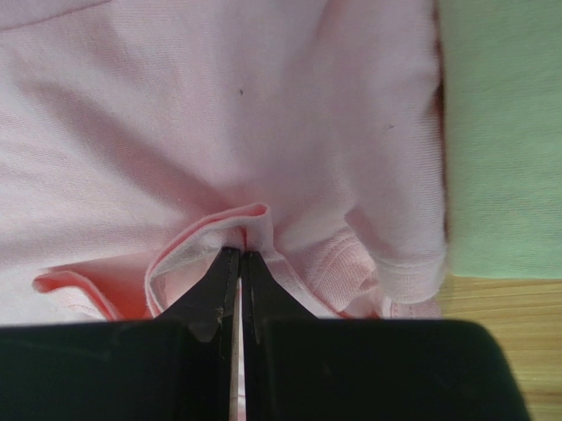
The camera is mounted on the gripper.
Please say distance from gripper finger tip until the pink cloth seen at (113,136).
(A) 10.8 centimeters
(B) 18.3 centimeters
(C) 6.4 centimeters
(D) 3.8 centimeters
C
